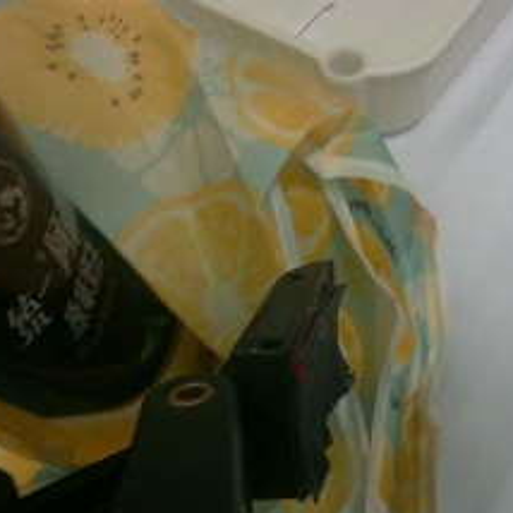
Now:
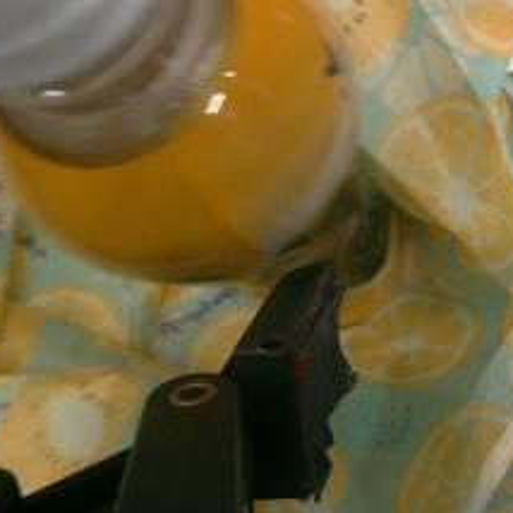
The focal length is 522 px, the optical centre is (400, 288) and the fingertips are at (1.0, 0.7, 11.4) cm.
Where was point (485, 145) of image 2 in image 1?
[256, 245]
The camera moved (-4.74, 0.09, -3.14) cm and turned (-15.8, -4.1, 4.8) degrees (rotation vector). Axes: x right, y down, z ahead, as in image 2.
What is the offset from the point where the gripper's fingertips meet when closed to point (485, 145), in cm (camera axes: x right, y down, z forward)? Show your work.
Same point in image 1: (256, 245)
Lens distortion: small
Corrected for the turn = (256, 245) rotated by (15.8, 4.1, -4.8) degrees = (279, 107)
Disparity in x = 279 - 485 = -206 px
Pixels from centre = 279 - 400 = -121 px
Depth = (focal length × move right - pixels from centre × move ahead) / disparity = (522 × (-4.74) - (-121) × (-3.14)) / (-206) = (-2474.28 - 379.94) / (-206) = -2854.22 / (-206) = 13.9 cm
Right of the camera = (x - centre x) × depth / focal length = (485 - 400) × 13.9 / 522 = 2.3 cm
Down from the camera = (y - centre y) × depth / focal length = (145 - 288) × 13.9 / 522 = -3.8 cm
Offset = (right, down, depth) - fingertips = (2.3, -3.8, 13.9) - (1.0, 0.7, 11.4) = (1.3, -4.5, 2.5) cm
Is that point where the fingertips would close? no
